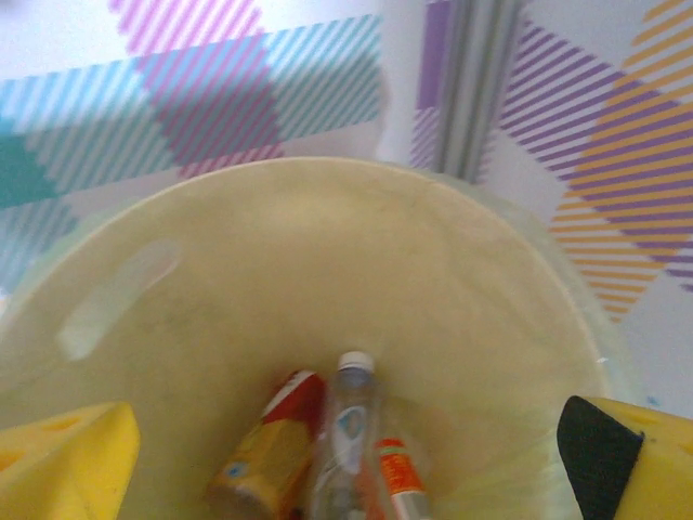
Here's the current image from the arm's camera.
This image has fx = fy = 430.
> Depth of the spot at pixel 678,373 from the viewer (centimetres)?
27.1 centimetres
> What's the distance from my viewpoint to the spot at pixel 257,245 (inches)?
11.9 inches
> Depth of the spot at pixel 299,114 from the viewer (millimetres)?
344 millimetres
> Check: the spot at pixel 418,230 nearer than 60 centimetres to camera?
yes
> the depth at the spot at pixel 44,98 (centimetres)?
27.2 centimetres
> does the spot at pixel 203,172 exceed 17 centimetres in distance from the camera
yes
